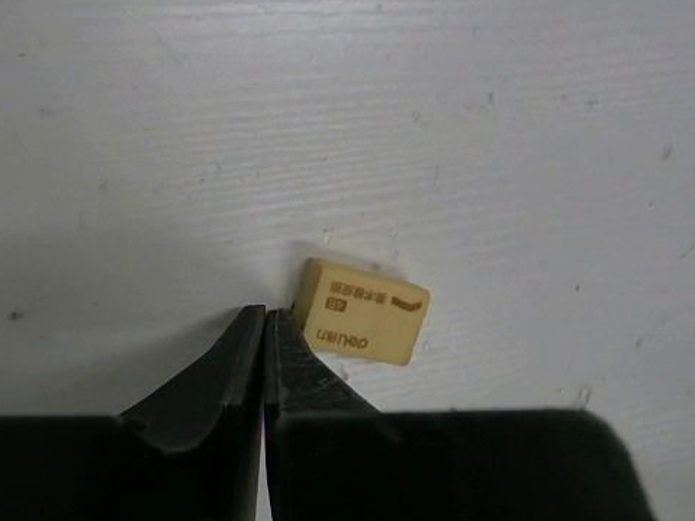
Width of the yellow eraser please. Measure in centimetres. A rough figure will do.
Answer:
About 2 centimeters
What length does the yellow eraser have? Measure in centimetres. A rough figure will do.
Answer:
About 4 centimeters
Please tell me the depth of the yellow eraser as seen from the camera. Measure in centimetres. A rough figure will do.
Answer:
About 15 centimeters
